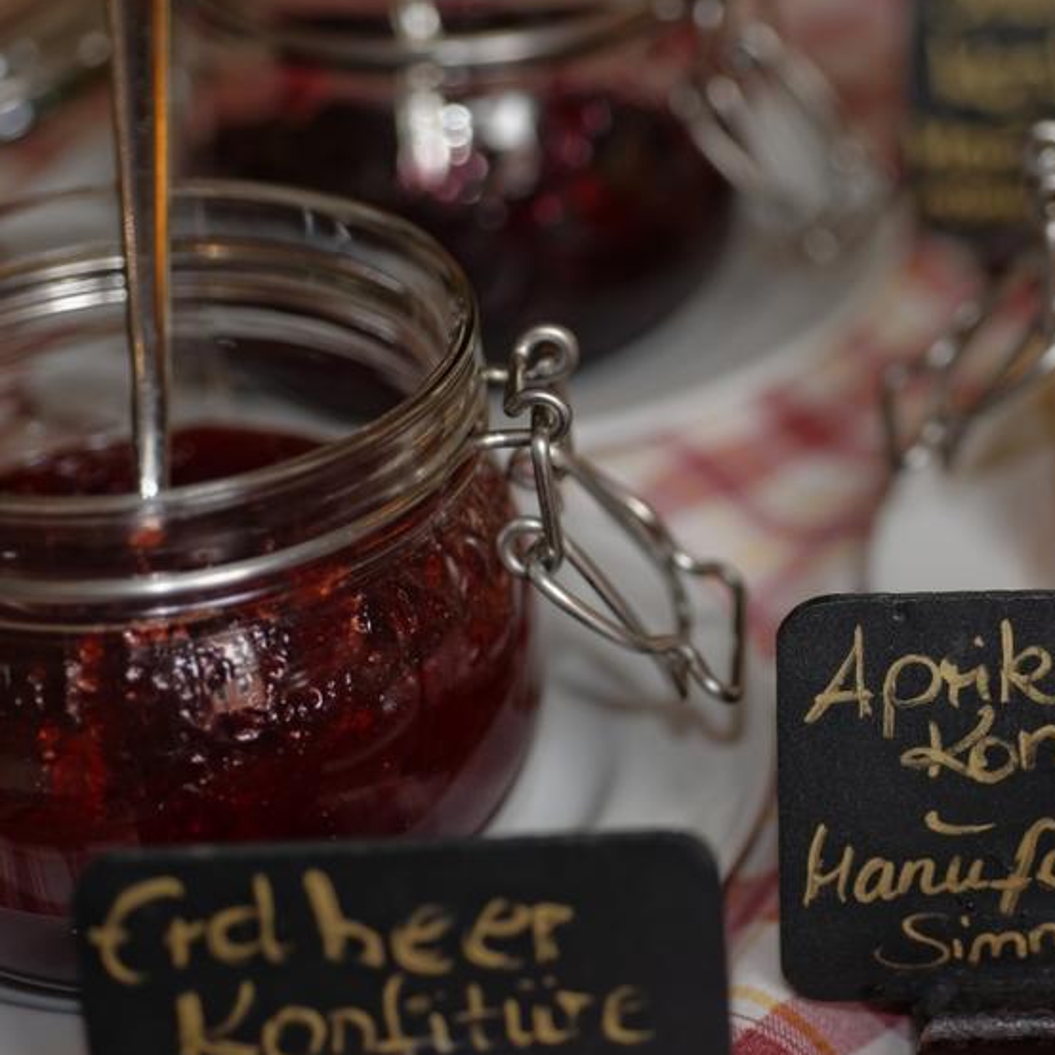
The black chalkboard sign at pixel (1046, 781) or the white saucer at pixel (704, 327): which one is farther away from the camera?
the white saucer
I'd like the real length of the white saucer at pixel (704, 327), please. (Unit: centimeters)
about 16 cm
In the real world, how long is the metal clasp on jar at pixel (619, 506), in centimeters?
about 6 cm
